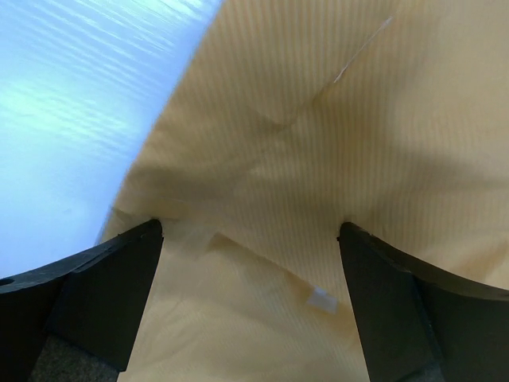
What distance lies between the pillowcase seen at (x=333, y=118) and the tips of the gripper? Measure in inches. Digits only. 2.5
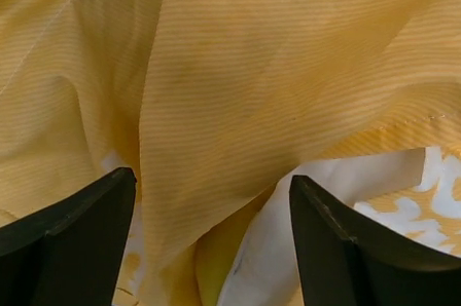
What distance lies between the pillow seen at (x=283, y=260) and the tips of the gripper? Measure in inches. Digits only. 2.0
